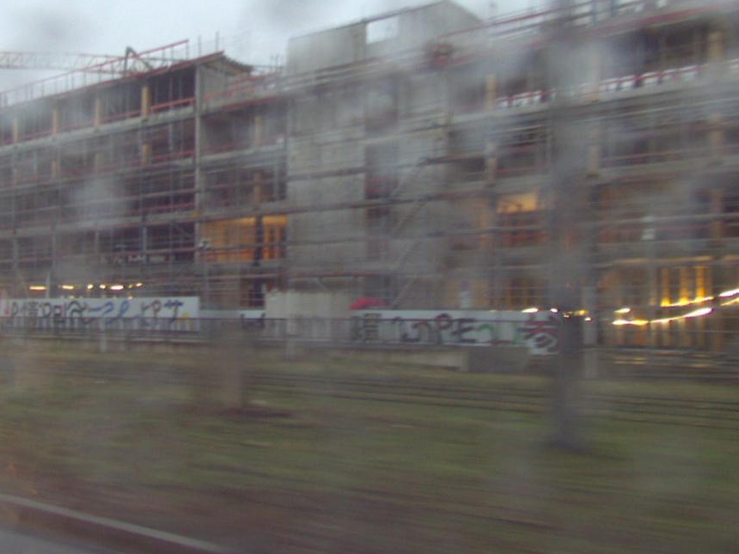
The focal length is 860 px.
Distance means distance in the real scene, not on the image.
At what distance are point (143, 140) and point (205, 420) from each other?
52756 mm

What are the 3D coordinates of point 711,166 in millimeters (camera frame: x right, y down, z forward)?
(14895, -4813, 42163)

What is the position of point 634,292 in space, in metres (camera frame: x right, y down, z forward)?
(13.98, 0.82, 50.25)

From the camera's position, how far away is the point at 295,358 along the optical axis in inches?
1210

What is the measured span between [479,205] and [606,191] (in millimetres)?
7761

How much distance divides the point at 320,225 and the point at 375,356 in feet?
79.7

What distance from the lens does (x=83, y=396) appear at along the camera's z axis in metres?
14.8

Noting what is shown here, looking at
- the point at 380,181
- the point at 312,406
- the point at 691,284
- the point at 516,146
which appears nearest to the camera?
the point at 312,406

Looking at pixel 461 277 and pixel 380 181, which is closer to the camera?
pixel 461 277

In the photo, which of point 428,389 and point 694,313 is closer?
point 428,389

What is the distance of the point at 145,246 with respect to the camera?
62.7m

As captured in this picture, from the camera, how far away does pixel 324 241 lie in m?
52.4

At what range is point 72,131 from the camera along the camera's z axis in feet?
222

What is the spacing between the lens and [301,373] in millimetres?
23930

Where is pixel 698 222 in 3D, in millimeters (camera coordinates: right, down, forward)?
(15097, -2451, 44289)

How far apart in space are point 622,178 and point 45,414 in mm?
37294

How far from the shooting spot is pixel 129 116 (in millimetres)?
64452

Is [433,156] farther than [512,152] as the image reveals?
Yes

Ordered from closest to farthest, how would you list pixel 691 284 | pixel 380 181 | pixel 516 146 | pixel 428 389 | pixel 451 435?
pixel 451 435
pixel 428 389
pixel 691 284
pixel 516 146
pixel 380 181

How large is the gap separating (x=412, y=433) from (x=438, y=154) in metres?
40.7

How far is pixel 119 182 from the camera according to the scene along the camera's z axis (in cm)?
6509

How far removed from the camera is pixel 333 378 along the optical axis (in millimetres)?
22083

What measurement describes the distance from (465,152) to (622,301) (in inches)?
546
